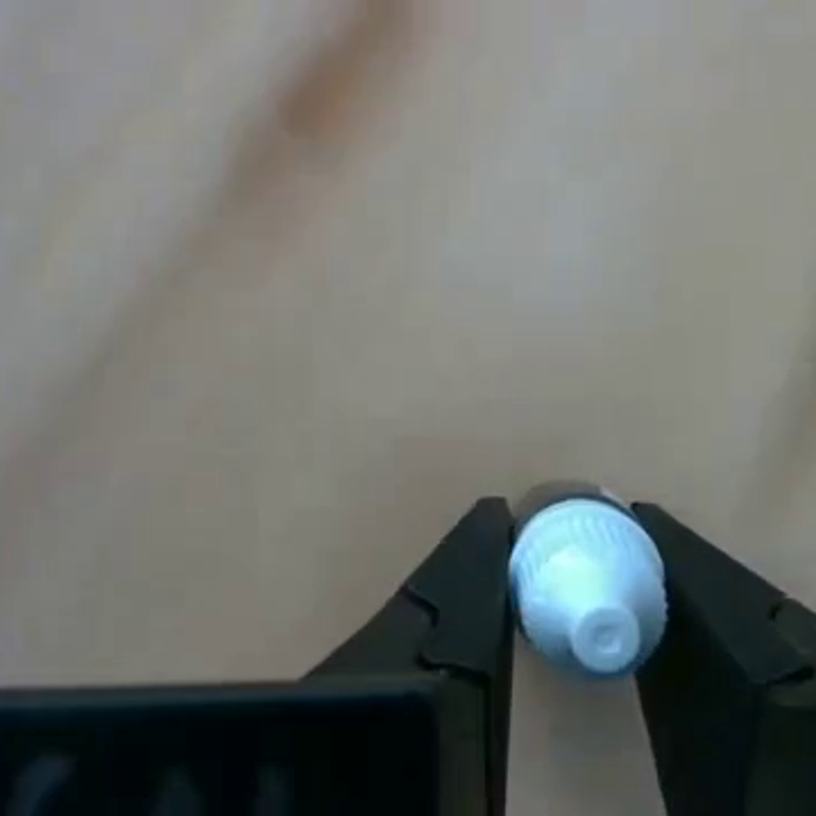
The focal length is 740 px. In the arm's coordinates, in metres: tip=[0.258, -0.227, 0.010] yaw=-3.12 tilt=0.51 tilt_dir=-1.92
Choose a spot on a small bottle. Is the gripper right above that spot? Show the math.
Small bottle: at (585, 567)
Going straight down, the gripper lands at: (576, 540)
Error right in the picture ≈ -0.009 m
Error up in the picture ≈ -0.001 m
Picture right, in the arm's axes = (cos(yaw), sin(yaw)) = (cos(-3.12), sin(-3.12)) = (-1.000, -0.022)
Picture up, in the arm's axes = (-sin(yaw), cos(yaw)) = (0.022, -1.000)
Move = error right × picture right + error up × picture up = -0.009 × (-1.000, -0.022) + (-0.001) × (0.022, -1.000) = (0.009, 0.001) m
New position = tip + move = (0.258, -0.227) + (0.009, 0.001) = (0.267, -0.226) m
Distance to move = √(0.009² + 0.001²) = 0.009 m
Lined up (within 0.02 m)? 0.009 < 0.02, so yes
